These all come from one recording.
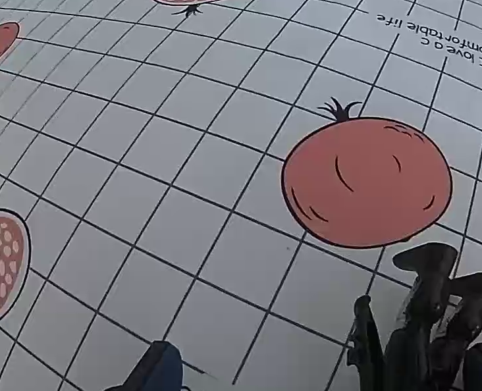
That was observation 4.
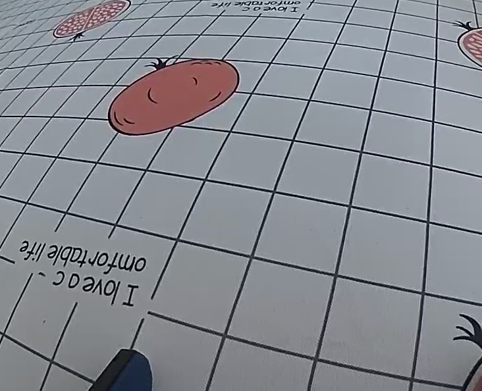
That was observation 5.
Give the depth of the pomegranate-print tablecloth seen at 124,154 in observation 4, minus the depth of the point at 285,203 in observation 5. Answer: 2.9 centimeters
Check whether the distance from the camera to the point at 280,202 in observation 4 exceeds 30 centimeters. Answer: no
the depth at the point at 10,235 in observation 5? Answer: 16.7 centimeters
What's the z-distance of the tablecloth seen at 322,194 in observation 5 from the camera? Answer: 15.0 centimeters
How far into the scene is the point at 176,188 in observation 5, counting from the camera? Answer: 16.5 centimeters
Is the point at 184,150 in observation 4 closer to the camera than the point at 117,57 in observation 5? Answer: yes
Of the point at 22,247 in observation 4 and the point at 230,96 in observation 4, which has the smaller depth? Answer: the point at 22,247 in observation 4
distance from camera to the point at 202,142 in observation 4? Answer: 17.6 centimeters
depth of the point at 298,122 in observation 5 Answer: 17.9 centimeters
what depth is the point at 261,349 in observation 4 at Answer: 13.1 centimeters
